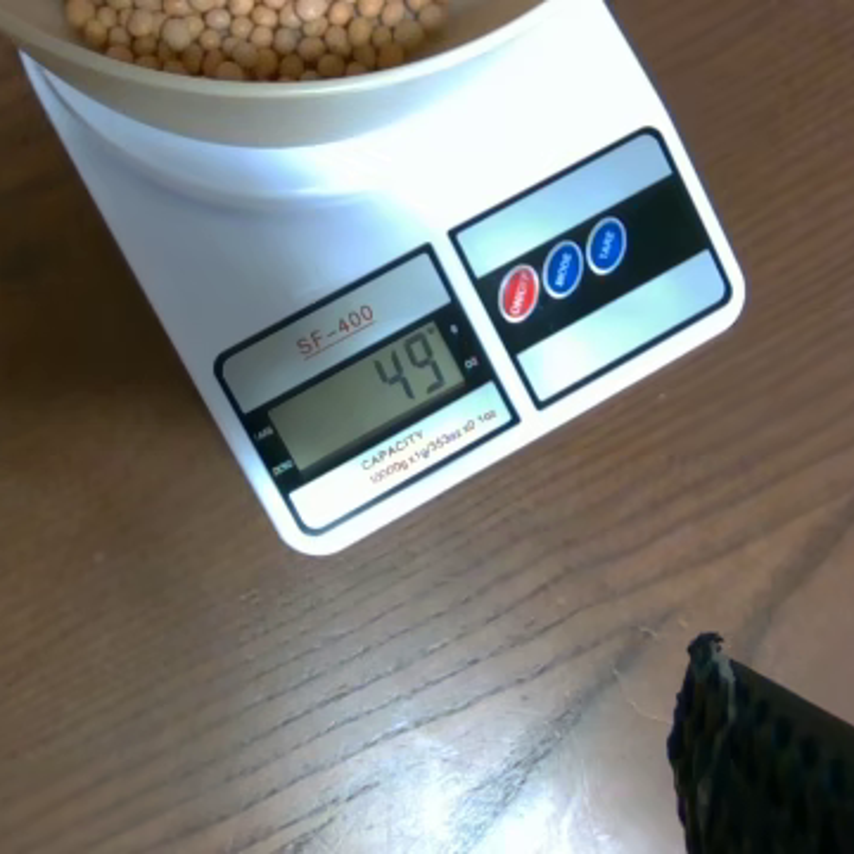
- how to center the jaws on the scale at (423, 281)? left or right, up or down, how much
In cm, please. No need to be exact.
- 3 cm to the right and 1 cm up, roughly.
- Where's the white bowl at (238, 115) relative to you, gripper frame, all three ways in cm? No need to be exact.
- Estimate: 1 cm to the left, 6 cm up and 8 cm forward.
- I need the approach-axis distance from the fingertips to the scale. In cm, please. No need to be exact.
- Around 14 cm forward.
